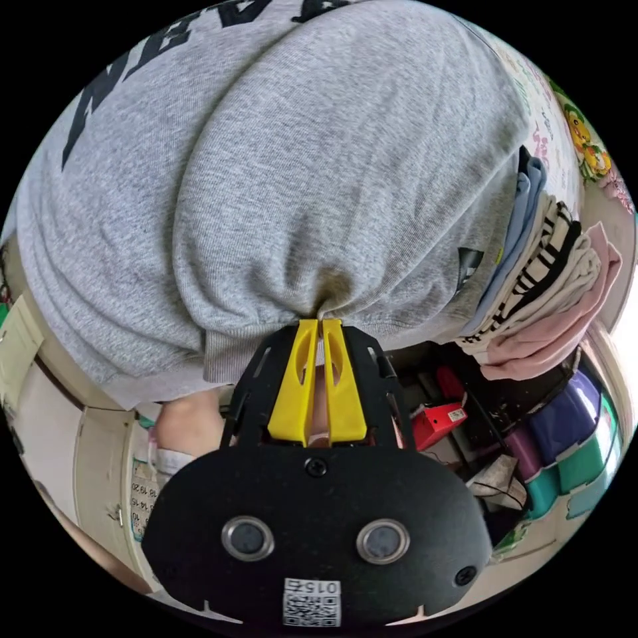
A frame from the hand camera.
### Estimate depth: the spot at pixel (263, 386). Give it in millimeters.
~75 millimeters.

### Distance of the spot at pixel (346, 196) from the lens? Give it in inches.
~4.6 inches.

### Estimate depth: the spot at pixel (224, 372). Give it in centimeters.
~16.4 centimeters.

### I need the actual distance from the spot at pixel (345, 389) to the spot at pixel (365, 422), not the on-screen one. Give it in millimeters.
~17 millimeters.

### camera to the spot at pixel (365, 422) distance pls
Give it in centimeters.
~6.2 centimeters.

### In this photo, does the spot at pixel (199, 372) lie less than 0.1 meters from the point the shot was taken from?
No.

